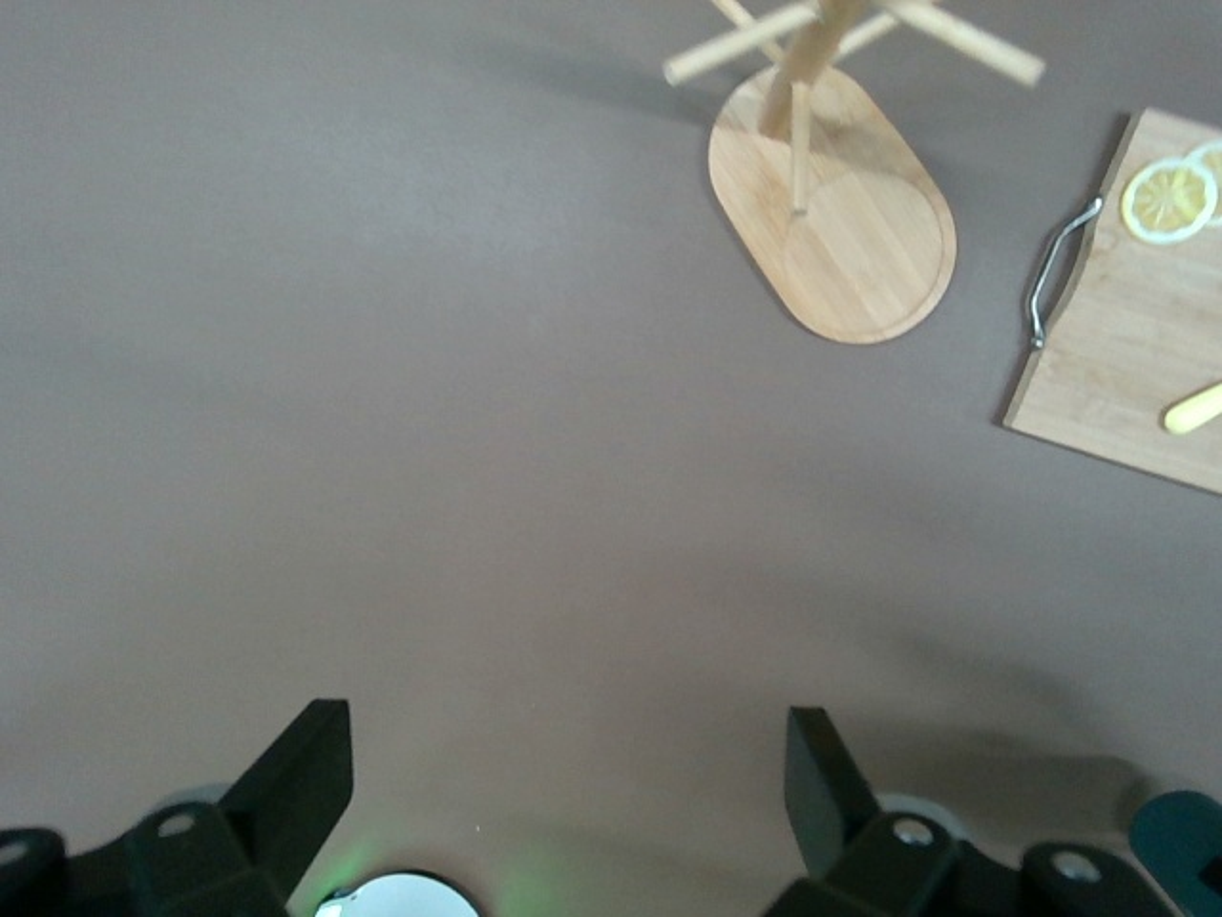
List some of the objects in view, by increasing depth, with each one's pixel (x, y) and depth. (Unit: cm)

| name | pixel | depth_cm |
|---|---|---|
| lemon slice | [1167, 201] | 52.0 |
| wooden cutting board | [1135, 329] | 54.3 |
| wooden mug tree | [831, 203] | 54.7 |
| wooden cutting board | [871, 253] | 55.2 |

